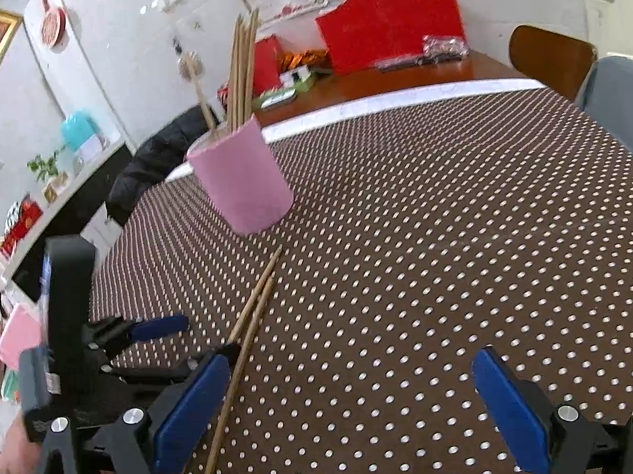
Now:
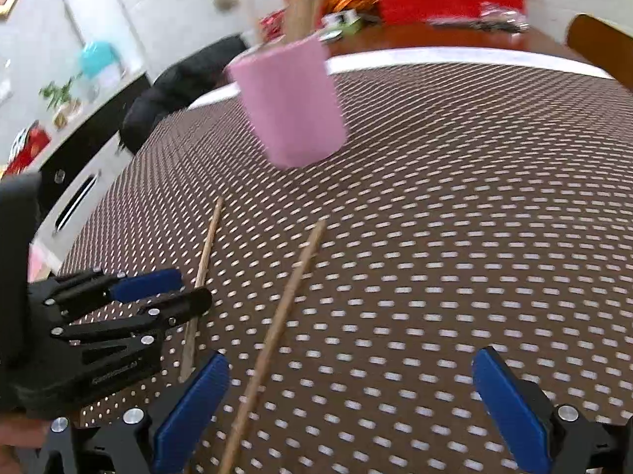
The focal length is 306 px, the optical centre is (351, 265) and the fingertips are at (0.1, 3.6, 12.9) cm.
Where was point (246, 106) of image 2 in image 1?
[205, 188]
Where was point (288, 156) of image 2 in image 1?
[244, 225]
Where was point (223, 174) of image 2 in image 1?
[196, 244]
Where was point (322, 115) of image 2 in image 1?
[268, 188]
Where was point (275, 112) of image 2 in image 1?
[227, 193]
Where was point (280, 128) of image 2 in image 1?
[233, 205]
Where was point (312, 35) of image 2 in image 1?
[250, 119]
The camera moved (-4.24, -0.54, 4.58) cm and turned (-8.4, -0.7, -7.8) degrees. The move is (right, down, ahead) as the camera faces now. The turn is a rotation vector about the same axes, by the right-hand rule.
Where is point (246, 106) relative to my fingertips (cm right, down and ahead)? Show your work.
Same point in image 1: (205, 188)
Lens distortion: too large to triangulate
Depth ≈ 21.9 cm
Right of the camera ≈ -8.7 cm
Down from the camera ≈ -13.3 cm
From the fingertips = (right, down, depth) − fingertips = (-8.7, -13.3, 21.9) − (0.1, 3.6, 12.9) = (-8.8, -16.9, 9.0) cm
If I closed now, would that point be between the fingertips? no
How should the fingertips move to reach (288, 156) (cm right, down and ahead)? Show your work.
Same point in image 1: (244, 225)
Lens distortion: small
With the camera's turn undone = (244, 225) rotated by (8.4, 0.7, 7.8) degrees = (254, 164)
Parallax in x = 254 − 288 = -34 px
Pixels from centre = 254 − 351 = -97 px
Depth = (focal length × move right − pixels from centre × move ahead) ÷ parallax = (306 × (-4.24) − (-97) × 4.58) ÷ (-34) = (-1297.44 − (-444.26)) ÷ (-34) = -853.18 ÷ (-34) = 25.1 cm
Right of the camera ≈ -5.6 cm
Down from the camera ≈ -9.6 cm
From the fingertips = (right, down, depth) − fingertips = (-5.6, -9.6, 25.1) − (0.1, 3.6, 12.9) = (-5.7, -13.2, 12.2) cm
If I closed now, would that point be between the fingertips? no
